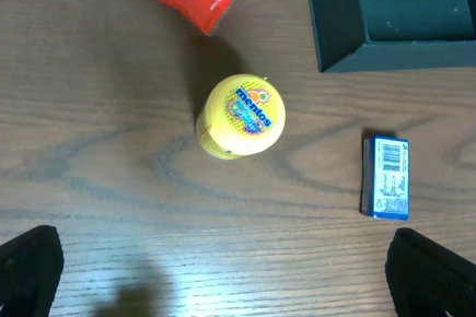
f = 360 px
(1) To move the small blue box @ column 385, row 149 off the picture by the shortest route, should it be slid right or left?
Solution: Right
(2) To spot the small blue box @ column 385, row 149 near the end of an edge-to-edge sweep of the photo, should the sweep begin at the left or right edge?
Solution: Left
